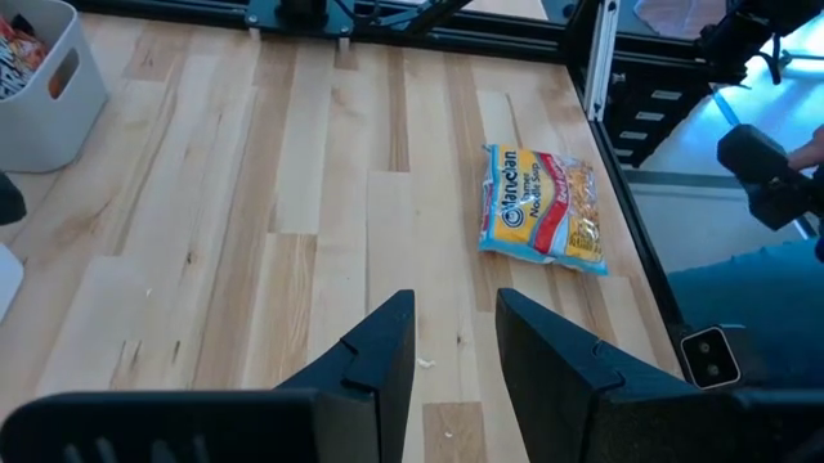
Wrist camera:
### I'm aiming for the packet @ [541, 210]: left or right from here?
Looks like right.

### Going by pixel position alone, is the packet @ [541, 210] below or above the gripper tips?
The packet @ [541, 210] appears above the gripper tips in the shot.

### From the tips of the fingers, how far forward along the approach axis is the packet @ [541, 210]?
27.2 cm in the pointing direction.

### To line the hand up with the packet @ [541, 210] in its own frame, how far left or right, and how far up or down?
Move the gripper 10.4 cm to the right and 5.3 cm down.

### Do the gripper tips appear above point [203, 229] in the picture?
No.

